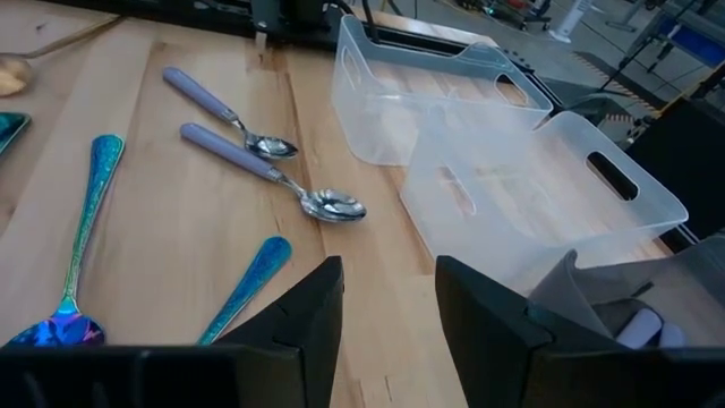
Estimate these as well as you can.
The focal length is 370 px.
Left or right of the claw is the rainbow spoon @ (69, 329)?
Answer:
left
How far to go forward till I'm level with the pale blue handle @ (275, 251)?
Answer:
4.9 inches
I'm the arm. In my wrist camera, how far is the rainbow spoon @ (69, 329) above or below where I'm pointing?
Answer:
down by 2.4 inches
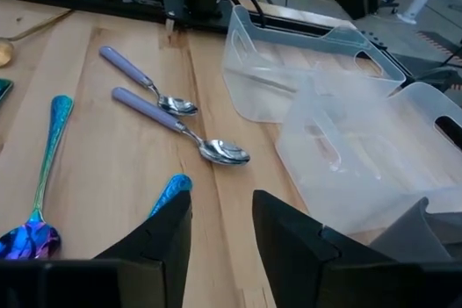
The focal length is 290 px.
Left or right of the claw is the pale blue handle @ (108, 53)?
Answer:
left
How far to go forward till I'm level with the silver spoon @ (220, 151)?
Answer:
6.4 inches
I'm the arm. In my wrist camera, how far is the pale blue handle @ (108, 53) above or below where I'm pointing?
Answer:
up by 1.8 inches
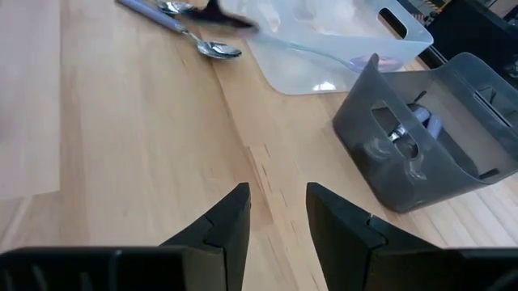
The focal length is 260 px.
Left or right of the claw is the spoon @ (214, 49)?
Answer:
left
How far to go forward till I'm level with the spoon @ (214, 49)?
Answer:
8.1 inches
I'm the arm. In my wrist camera, how far is the spoon @ (214, 49) above or below where I'm pointing?
Answer:
up by 2.1 inches
